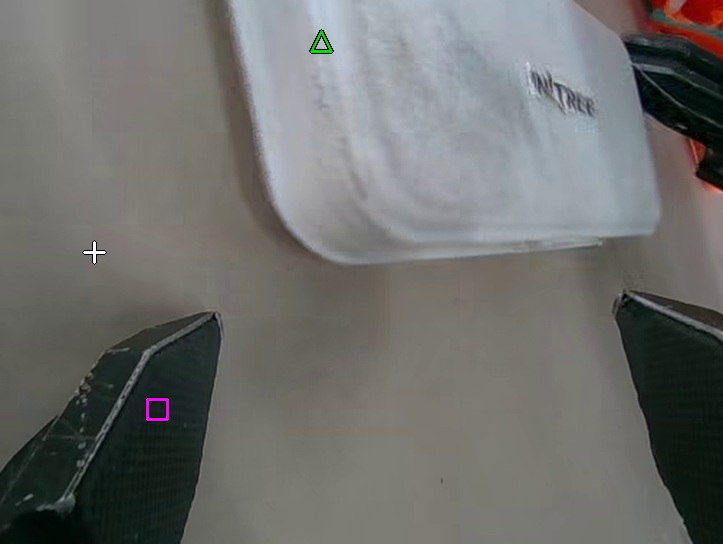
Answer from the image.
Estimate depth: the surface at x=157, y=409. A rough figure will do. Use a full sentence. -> The depth of the surface at x=157, y=409 is 7 centimetres.
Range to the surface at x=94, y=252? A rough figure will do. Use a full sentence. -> Looking through the camera, the surface at x=94, y=252 is about 10 centimetres away.
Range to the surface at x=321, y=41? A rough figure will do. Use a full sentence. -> In this image, the depth of the surface at x=321, y=41 is roughly 11 centimetres.
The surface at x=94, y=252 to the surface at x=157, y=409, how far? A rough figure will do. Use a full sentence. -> The straight-line distance between the surface at x=94, y=252 and the surface at x=157, y=409 is 4 centimetres.
